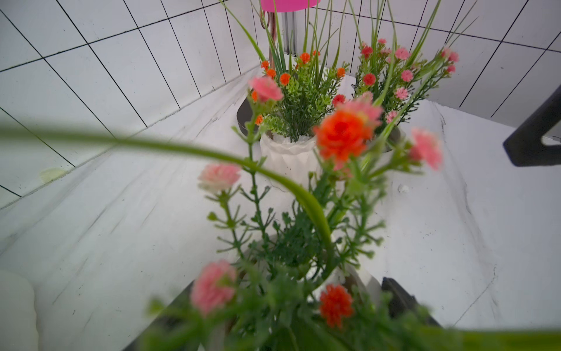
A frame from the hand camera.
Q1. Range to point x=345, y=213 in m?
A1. 0.06 m

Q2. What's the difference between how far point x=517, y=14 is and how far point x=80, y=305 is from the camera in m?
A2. 0.12 m

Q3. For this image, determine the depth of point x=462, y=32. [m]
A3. 0.37 m

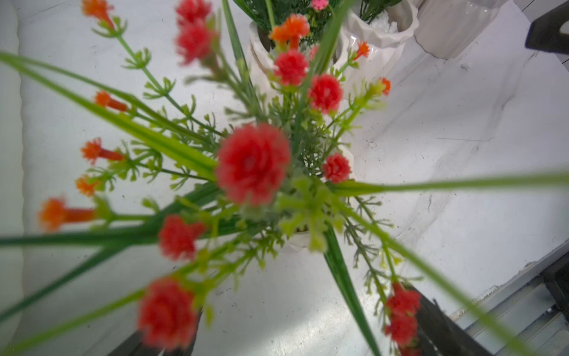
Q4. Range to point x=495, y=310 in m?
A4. 0.21 m

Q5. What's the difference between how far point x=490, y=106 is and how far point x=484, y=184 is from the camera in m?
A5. 0.05 m

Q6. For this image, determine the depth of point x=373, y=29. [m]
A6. 0.18 m

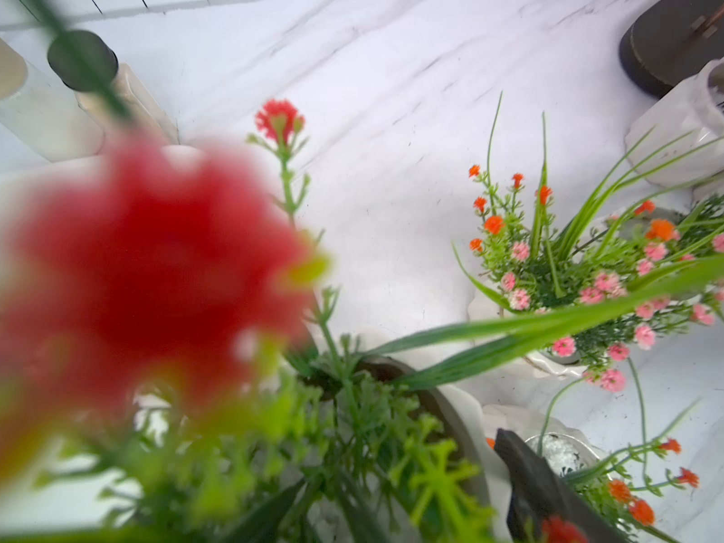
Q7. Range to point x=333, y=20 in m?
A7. 0.37 m

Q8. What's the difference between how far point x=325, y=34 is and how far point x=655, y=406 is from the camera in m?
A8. 0.08 m

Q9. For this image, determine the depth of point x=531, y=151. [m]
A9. 0.34 m

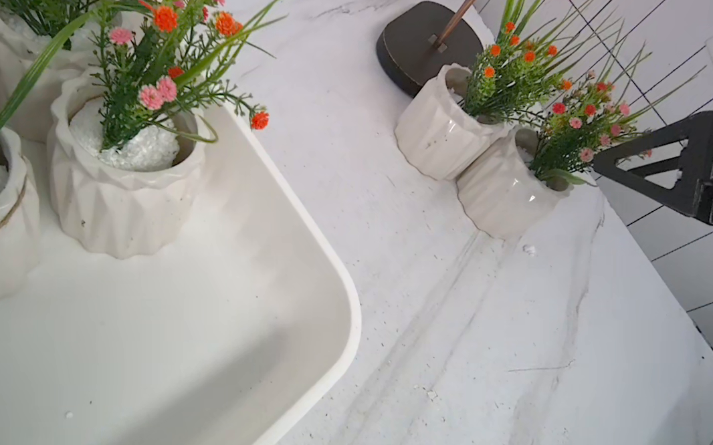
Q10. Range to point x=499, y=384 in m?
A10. 0.42 m

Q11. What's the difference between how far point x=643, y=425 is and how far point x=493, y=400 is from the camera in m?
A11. 0.09 m

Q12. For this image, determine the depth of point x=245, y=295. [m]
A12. 0.32 m

